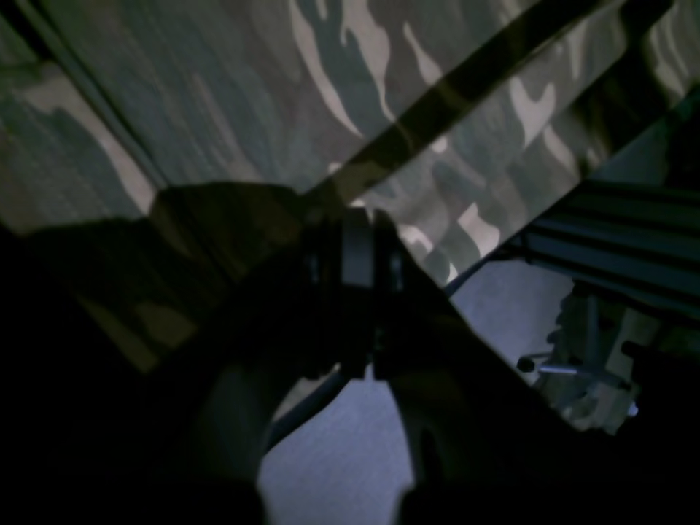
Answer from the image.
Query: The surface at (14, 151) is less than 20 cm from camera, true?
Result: Yes.
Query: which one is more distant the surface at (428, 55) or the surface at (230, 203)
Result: The surface at (428, 55) is the farther one.
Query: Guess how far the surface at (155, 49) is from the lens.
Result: Approximately 11 cm.
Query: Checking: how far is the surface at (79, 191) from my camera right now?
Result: About 10 cm.
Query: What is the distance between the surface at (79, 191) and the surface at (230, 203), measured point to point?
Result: Close to 4 cm.
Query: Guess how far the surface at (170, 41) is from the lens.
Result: It's roughly 11 cm from the lens.
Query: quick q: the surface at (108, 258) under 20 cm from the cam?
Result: Yes.
